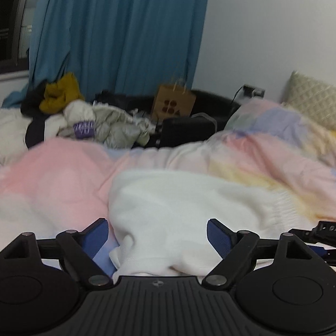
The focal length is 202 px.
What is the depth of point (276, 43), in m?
1.028
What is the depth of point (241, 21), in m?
1.186
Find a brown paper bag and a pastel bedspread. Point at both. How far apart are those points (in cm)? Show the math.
Brown paper bag: at (172, 105), depth: about 155.6 cm
Pastel bedspread: at (48, 180), depth: about 42.9 cm
Gap in the image plane: about 67.8 cm
Depth gap = 155.6 - 42.9 = 112.7 cm
Total distance = sqrt(gap in the image plane^2 + depth gap^2) = sqrt(67.8^2 + 112.7^2) = 131.5 cm
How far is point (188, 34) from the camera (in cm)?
158.5
